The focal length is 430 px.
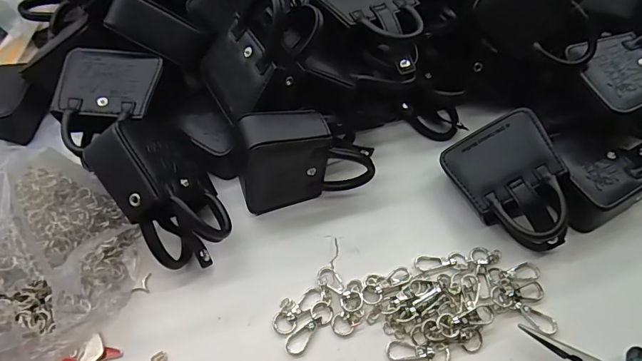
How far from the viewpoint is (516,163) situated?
1.017 feet

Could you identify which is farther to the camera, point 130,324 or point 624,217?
point 624,217

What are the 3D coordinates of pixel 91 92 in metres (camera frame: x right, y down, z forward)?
(-0.173, -0.066, 0.321)

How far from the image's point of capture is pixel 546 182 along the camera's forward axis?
298 mm

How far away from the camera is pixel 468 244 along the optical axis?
32.3 cm

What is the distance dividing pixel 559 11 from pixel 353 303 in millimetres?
274

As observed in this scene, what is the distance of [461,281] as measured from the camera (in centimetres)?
30.1

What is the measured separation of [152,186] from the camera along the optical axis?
10.52 inches

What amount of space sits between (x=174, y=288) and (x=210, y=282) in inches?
1.00

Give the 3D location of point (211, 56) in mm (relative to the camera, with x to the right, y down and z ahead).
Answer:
(-87, -99, 337)

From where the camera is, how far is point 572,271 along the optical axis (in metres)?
0.314

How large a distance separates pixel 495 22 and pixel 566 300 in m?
0.226

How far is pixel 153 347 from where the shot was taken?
0.901 ft

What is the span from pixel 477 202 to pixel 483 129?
60 mm

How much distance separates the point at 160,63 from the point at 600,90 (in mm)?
344

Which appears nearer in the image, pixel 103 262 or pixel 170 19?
pixel 103 262

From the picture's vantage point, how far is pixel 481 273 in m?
0.307

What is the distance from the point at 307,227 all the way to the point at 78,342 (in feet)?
0.558

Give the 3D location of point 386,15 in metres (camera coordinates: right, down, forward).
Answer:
(0.050, -0.127, 0.327)

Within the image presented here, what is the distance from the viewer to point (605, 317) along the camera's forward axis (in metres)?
0.293

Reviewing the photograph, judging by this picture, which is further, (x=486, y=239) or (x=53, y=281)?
(x=486, y=239)
